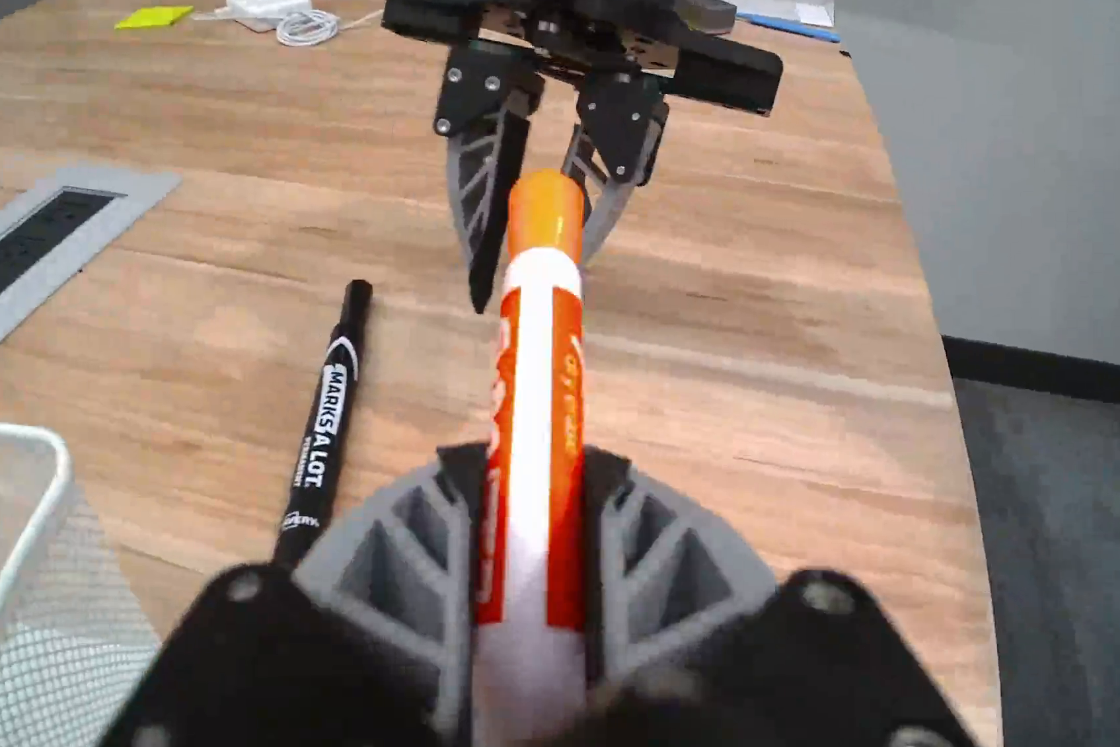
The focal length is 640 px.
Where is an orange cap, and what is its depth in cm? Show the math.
Position in the image: (545, 205)
Edge pixels: (509, 214), (582, 216)
Size in the image = √((582 - 509)² + (216 - 214)²) = 73 px
Real size ≈ 1.7 cm
Distance from the camera = focal length × real size / size in the image = 640 × 1.7 / 73 = 14.9 cm
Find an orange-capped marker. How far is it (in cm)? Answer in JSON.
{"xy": [527, 611], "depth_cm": 8.8}
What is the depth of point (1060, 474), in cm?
115.1
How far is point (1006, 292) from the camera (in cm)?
120.5
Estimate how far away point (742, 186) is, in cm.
46.7
